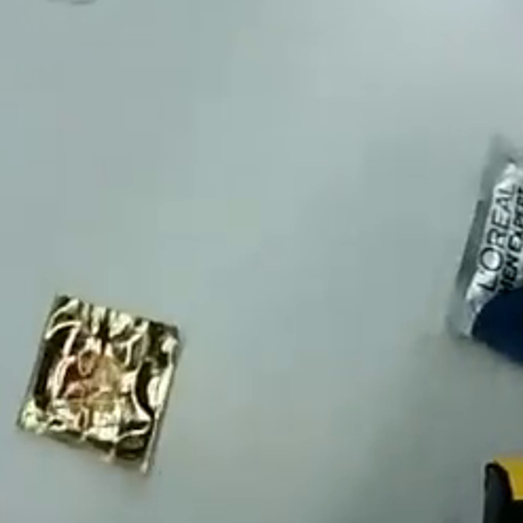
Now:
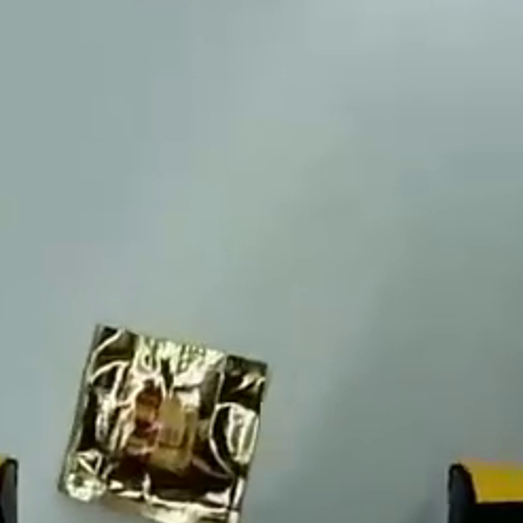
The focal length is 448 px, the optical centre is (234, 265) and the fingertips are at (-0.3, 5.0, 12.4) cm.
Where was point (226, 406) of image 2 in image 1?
[148, 362]
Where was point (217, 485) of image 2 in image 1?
[137, 425]
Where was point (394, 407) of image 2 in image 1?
[293, 376]
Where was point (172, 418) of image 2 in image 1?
[106, 370]
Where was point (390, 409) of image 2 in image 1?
[288, 377]
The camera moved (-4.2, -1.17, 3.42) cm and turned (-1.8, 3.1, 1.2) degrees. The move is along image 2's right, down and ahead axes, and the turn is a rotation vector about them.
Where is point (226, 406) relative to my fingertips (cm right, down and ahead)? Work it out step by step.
In image 1: (148, 362)
Lens distortion: small
Without the rotation = (148, 362) rotated by (1.8, -3.1, -1.2) degrees = (125, 350)
Shift in x = 125 - 226 = -101 px
Pixels from centre = 125 - 234 = -109 px
Depth = (focal length * move right - pixels from centre * move ahead) / shift = (448 * (-4.2) - (-109) * 3.42) / (-101) = (-1881.6 - (-372.78)) / (-101) = -1508.82 / (-101) = 14.9 cm
Right of the camera ~ -0.3 cm
Down from the camera ~ 4.9 cm
Offset = (right, down, depth) - fingertips = (-0.3, 4.9, 14.9) - (-0.3, 5.0, 12.4) = (0.0, -0.1, 2.5) cm
Between the fingers? no
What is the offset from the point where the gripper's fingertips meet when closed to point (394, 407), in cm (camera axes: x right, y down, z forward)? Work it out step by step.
In image 1: (293, 376)
Lens distortion: too large to triangulate
Estimated depth ~ 14.4 cm
Right of the camera ~ 5.6 cm
Down from the camera ~ 5.0 cm
Offset = (right, down, depth) - fingertips = (5.6, 5.0, 14.4) - (-0.3, 5.0, 12.4) = (5.9, 0.0, 2.0) cm
Between the fingers? no
